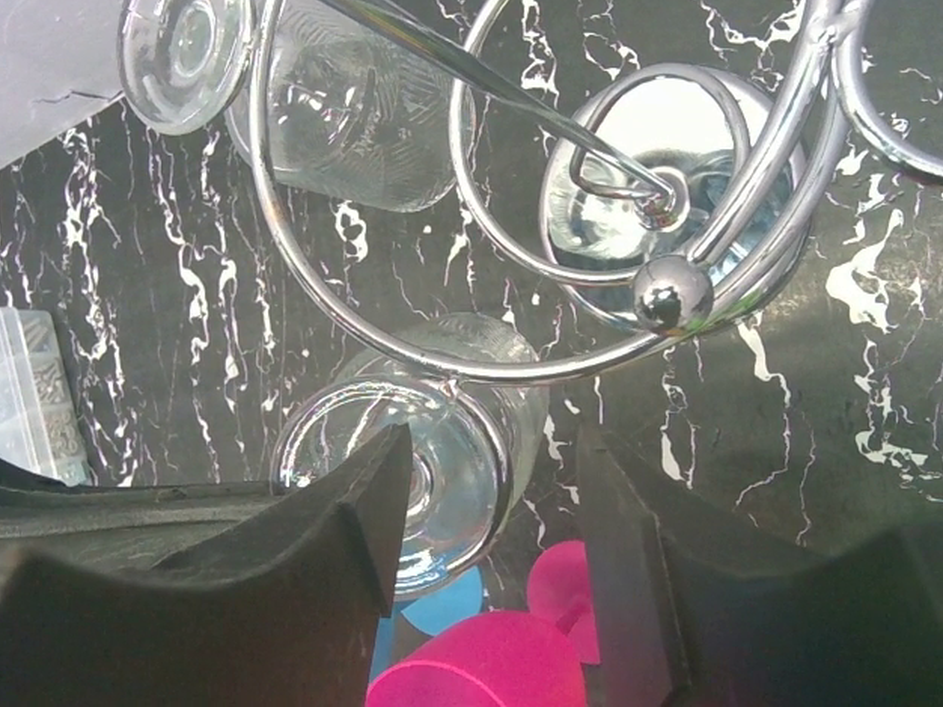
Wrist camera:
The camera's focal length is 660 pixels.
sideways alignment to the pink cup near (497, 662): right 0.6 cm
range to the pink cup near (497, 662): 25.1 cm
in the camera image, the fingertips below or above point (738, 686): above
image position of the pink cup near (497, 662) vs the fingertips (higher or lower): lower
